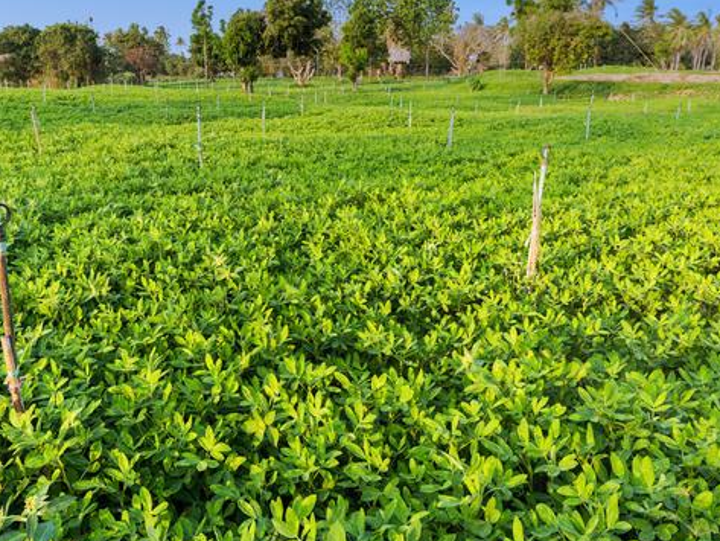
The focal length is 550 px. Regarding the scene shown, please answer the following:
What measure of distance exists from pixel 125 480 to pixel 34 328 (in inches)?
77.1

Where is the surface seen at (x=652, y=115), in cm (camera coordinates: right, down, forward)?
(1553, -834, 3035)

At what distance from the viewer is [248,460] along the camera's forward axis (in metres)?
2.58

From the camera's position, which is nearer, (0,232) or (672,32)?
(0,232)

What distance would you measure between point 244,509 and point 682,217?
659 cm

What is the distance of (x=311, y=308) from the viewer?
4.13m

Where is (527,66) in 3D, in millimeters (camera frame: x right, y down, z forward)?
(22380, -27532, 74742)

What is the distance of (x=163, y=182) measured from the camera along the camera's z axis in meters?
8.63

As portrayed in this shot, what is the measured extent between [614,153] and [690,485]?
13.6 metres

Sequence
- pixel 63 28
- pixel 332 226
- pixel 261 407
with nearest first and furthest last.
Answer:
pixel 261 407, pixel 332 226, pixel 63 28

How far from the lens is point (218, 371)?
117 inches

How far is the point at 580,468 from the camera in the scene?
2622mm

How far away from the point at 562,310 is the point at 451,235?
185 cm

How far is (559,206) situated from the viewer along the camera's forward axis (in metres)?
7.56

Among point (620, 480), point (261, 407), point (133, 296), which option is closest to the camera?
point (620, 480)

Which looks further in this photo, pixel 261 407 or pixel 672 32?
pixel 672 32

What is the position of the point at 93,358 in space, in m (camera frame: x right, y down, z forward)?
(-1.63, 0.54, 3.24)

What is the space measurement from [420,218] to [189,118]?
826 inches

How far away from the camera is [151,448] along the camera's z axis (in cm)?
254

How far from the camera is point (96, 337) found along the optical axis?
3606 millimetres

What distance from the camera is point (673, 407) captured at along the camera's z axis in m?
2.83

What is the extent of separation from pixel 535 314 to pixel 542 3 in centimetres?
6953

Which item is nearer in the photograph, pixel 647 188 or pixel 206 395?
pixel 206 395
